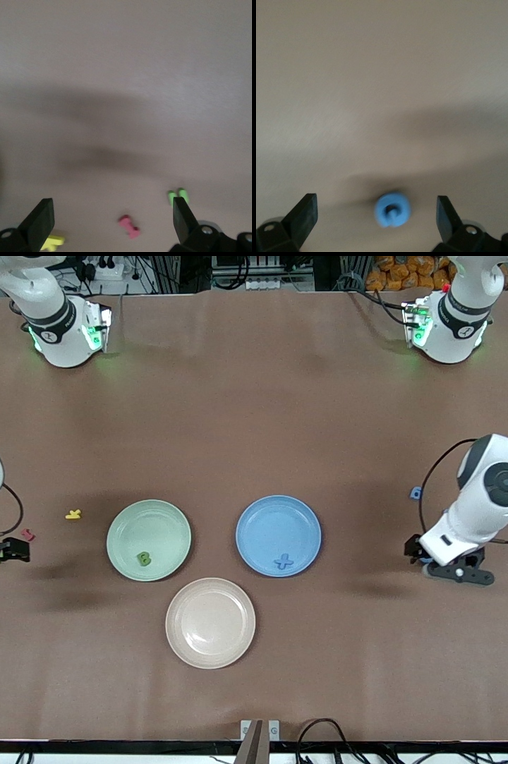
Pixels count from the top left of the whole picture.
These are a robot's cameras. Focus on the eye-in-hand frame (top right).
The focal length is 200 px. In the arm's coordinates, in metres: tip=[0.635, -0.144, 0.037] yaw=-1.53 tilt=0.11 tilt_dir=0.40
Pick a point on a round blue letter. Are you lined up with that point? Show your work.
Round blue letter: pixel (392, 208)
Where the gripper would land: (381, 189)
Error right in the image ≈ 0.011 m
Error up in the image ≈ -0.016 m
Image right, in the arm's axes = (cos(yaw), sin(yaw)) = (cos(-1.53), sin(-1.53)) = (0.041, -0.999)
Image up, in the arm's axes = (-sin(yaw), cos(yaw)) = (0.999, 0.041)
Move = error right · image right + error up · image up = 0.011 · (0.041, -0.999) + (-0.016) · (0.999, 0.041) = (-0.016, -0.012) m
Target = tip + move = (0.635, -0.144) + (-0.016, -0.012) = (0.619, -0.156) m
Distance to move = √((-0.016)² + (-0.012)²) = 0.02000 m
Lined up (within 0.02 m)? 0.02000 ≥ 0.02, so no
